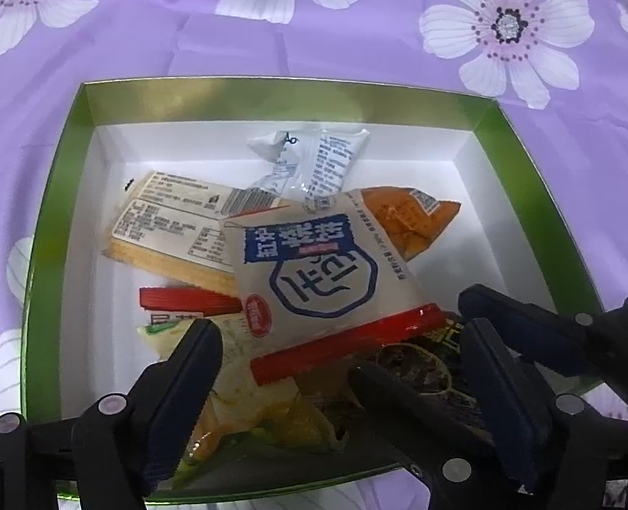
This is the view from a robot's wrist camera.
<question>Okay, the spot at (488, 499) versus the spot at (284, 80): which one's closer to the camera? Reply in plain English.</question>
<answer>The spot at (488, 499) is in front.</answer>
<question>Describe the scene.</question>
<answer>An open box with a green rim and white inner walls holds a pile of assorted packaged items. It sits on a purple cloth printed with white flowers. Black gripper fingers reach in from the bottom and right of the view.</answer>
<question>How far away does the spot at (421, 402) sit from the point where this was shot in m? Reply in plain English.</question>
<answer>0.098 m.</answer>
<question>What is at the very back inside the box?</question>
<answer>A small white packet with dark print</answer>
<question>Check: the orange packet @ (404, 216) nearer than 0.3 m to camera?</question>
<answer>Yes.</answer>
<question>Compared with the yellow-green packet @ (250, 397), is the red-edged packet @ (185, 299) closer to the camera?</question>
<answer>No.</answer>
